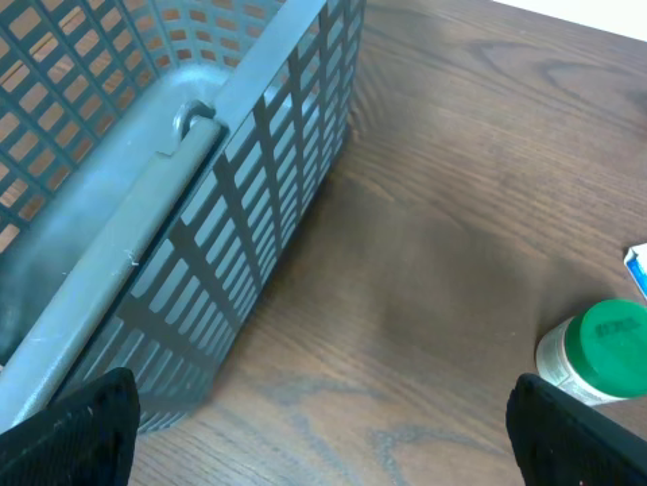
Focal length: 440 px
Estimate the camera's range to the green-lidded jar. Answer in millimeters.

297 mm, roughly.

Is the target, the green-lidded jar, left or right of where the fingers are?

The green-lidded jar? right.

